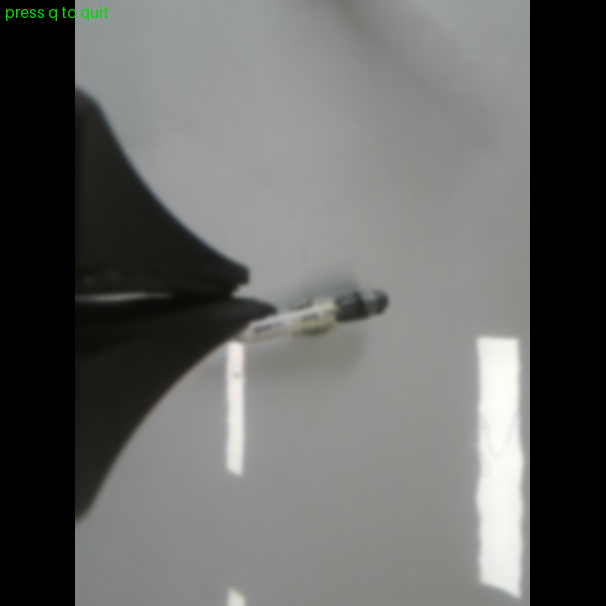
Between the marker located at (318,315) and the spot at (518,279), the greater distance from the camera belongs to the spot at (518,279).
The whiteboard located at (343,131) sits 386 millimeters from the camera.
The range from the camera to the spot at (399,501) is 406 millimeters.
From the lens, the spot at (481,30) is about 406 millimeters away.
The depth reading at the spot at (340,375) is 391 millimeters.
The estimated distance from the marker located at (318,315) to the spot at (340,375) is 67 millimeters.
